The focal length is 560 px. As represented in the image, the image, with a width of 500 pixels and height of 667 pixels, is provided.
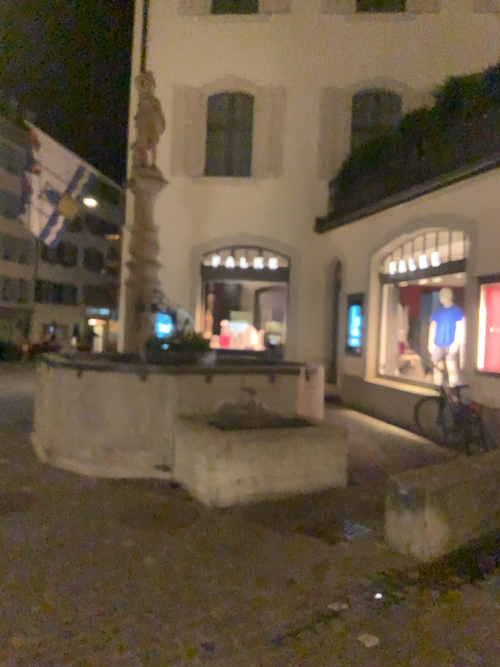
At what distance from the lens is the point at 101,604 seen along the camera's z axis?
3.11 metres

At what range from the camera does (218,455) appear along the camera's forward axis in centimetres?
480

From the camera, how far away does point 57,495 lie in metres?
4.66

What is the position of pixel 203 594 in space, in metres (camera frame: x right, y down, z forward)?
(-0.26, 1.54, 3.24)

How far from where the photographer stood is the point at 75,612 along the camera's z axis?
303cm

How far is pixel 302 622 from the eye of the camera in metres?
2.96

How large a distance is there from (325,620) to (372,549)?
1.02 m

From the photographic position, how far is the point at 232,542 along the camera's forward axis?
4000mm

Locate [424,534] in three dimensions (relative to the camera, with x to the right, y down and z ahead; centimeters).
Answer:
(117, 139, 376)

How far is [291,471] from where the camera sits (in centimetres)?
499

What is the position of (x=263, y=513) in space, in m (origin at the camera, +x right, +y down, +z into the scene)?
(0.11, 1.51, 4.55)

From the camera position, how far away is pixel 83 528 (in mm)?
4102

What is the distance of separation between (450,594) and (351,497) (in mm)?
1630

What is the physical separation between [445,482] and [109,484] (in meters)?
2.79

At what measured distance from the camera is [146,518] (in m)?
4.32
